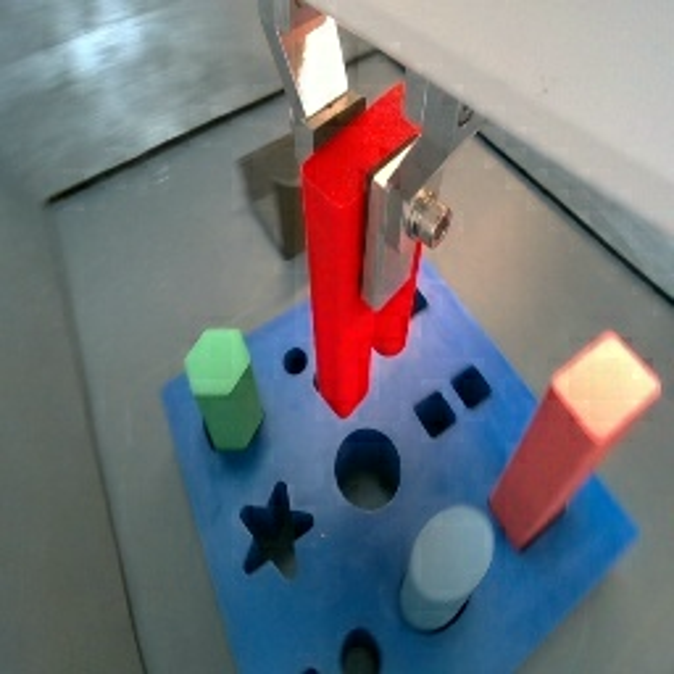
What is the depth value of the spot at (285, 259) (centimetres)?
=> Maybe 43.1cm.
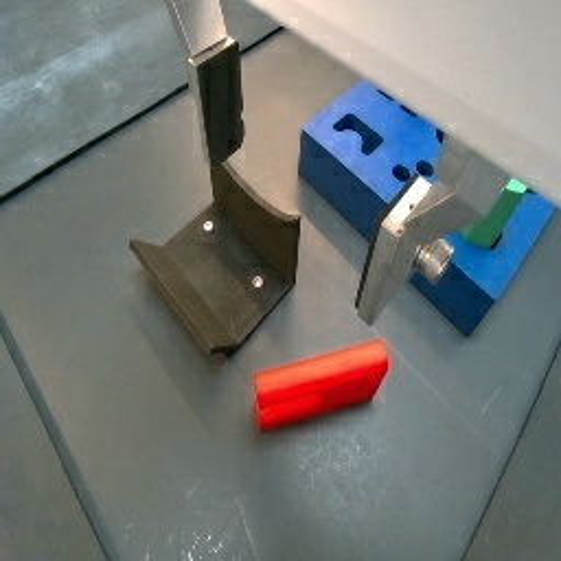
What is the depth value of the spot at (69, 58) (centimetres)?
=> Maybe 41.1cm.
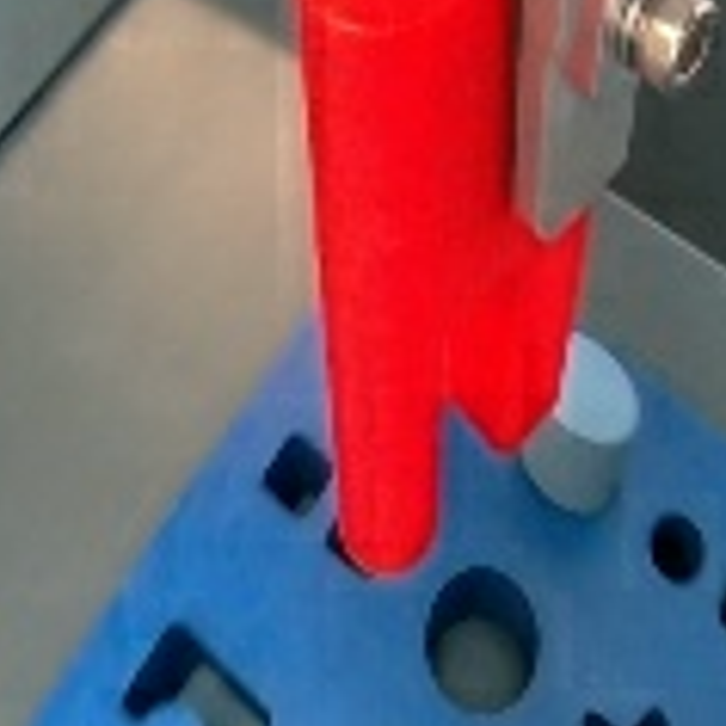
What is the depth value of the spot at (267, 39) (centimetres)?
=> Maybe 54.2cm.
